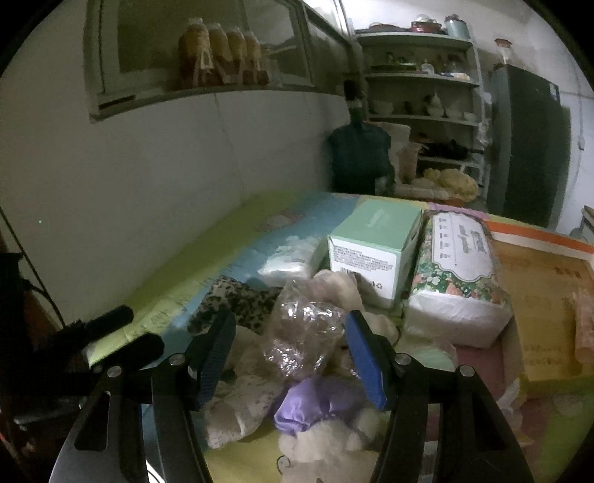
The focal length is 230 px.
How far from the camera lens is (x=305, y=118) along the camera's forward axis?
700 mm

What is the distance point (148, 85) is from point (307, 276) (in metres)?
0.459

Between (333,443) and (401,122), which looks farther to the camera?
(401,122)

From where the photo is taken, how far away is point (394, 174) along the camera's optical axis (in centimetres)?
113.7

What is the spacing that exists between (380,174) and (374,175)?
2.7cm

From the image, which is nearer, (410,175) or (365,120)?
(410,175)

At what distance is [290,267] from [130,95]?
1.149ft

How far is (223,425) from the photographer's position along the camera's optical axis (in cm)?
10.2

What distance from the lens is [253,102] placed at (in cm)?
46.4

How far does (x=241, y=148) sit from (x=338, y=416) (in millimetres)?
506

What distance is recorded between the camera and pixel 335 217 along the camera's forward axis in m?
0.356

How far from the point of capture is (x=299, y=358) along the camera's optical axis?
0.416ft

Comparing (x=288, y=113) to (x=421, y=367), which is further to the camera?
(x=288, y=113)

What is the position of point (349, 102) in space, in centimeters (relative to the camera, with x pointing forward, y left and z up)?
(76.7, -23.3, 61.6)

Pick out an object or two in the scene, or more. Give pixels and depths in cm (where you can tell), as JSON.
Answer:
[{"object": "orange-rimmed wooden tray", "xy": [550, 238]}, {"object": "white plush", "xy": [327, 446], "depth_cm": 8.4}, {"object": "small white packet", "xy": [290, 260], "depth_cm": 22.3}, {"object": "mint-green box", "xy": [375, 245], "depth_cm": 16.5}, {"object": "water jug", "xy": [360, 156]}, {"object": "floral tissue pack", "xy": [460, 275], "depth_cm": 12.9}]

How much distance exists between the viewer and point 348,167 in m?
0.899

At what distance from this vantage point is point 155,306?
9.94 inches

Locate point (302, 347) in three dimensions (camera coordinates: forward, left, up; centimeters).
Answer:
(12.8, -0.6, -5.6)
